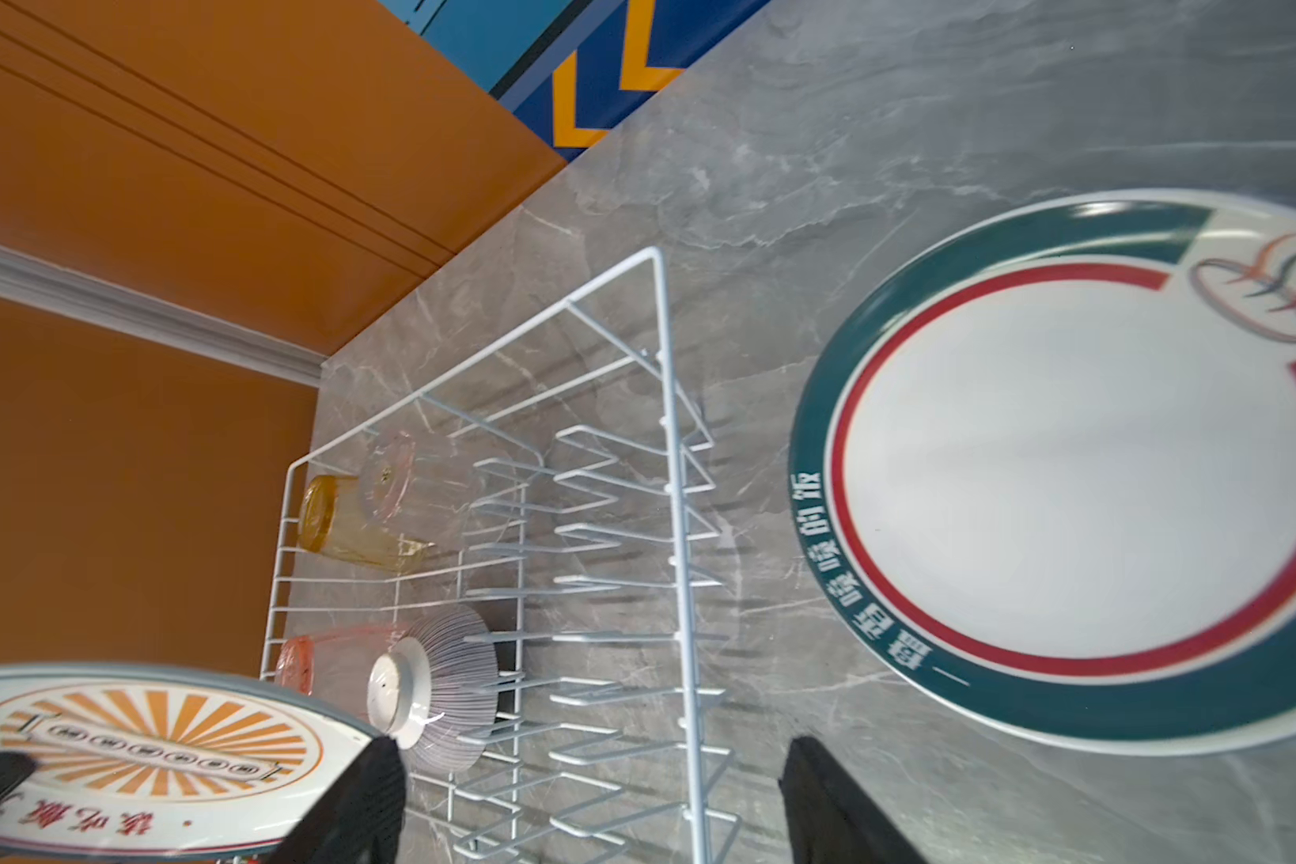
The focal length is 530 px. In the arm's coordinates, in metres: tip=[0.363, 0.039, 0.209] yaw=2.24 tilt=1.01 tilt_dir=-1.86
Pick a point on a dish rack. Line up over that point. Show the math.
Dish rack: pixel (558, 825)
Going straight down, the gripper lands at: (896, 683)
Gap right in the picture ≈ -0.211 m
Gap up in the picture ≈ -0.089 m
Picture right, in the arm's axes = (cos(yaw), sin(yaw)) = (cos(2.24), sin(2.24)) = (-0.620, 0.784)
Picture up, in the arm's axes = (-sin(yaw), cos(yaw)) = (-0.784, -0.620)
Move = gap right × picture right + gap up × picture up = -0.211 × (-0.620, 0.784) + (-0.089) × (-0.784, -0.620) = (0.201, -0.110) m
New position = tip + move = (0.363, 0.039) + (0.201, -0.110) = (0.564, -0.071) m
Distance to move = √(0.201² + (-0.110)²) = 0.229 m
Lined up before the move (within 0.02 m)? 0.229 ≥ 0.02, so no
